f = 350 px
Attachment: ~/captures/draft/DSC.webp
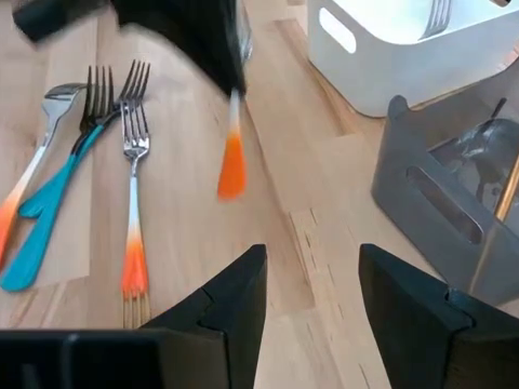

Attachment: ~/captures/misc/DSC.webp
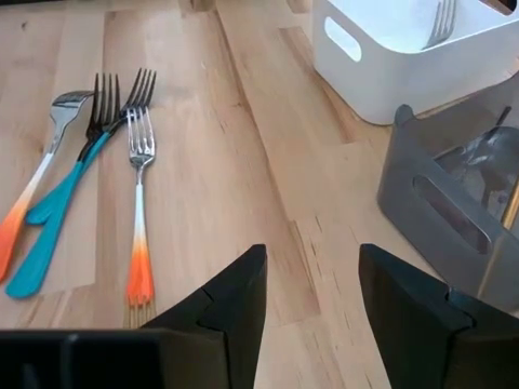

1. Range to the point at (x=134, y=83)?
It's roughly 360 mm from the lens.
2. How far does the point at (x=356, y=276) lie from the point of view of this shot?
Looks like 237 mm.
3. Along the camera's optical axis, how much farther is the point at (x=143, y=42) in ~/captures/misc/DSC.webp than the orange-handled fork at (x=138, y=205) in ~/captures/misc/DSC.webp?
The point at (x=143, y=42) in ~/captures/misc/DSC.webp sits 139 mm further back.
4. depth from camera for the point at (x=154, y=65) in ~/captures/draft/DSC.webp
Depth: 374 mm.
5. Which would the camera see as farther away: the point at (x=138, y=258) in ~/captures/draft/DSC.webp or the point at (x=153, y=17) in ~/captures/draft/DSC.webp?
Probably the point at (x=138, y=258) in ~/captures/draft/DSC.webp.
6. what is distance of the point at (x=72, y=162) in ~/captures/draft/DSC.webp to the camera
It's roughly 292 mm from the lens.
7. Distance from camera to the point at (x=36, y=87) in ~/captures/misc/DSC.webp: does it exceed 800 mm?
No
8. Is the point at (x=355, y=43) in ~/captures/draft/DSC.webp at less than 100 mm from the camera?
No
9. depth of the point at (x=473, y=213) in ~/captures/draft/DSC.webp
Estimated at 176 mm.
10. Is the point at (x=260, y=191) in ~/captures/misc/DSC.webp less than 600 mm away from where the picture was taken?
Yes
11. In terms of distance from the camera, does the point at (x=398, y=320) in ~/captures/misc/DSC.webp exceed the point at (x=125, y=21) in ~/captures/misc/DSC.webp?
No
